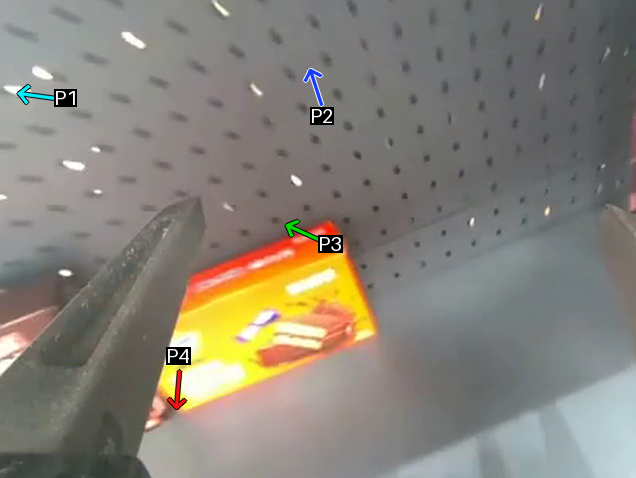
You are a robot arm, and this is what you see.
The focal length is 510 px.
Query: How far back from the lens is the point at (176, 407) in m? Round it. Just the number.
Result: 0.42
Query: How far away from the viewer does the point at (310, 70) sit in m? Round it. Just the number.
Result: 0.32
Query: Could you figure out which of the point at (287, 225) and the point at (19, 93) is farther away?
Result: point at (287, 225)
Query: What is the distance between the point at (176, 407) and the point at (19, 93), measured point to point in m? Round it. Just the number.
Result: 0.26
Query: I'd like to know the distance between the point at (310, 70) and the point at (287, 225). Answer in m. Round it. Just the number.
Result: 0.12
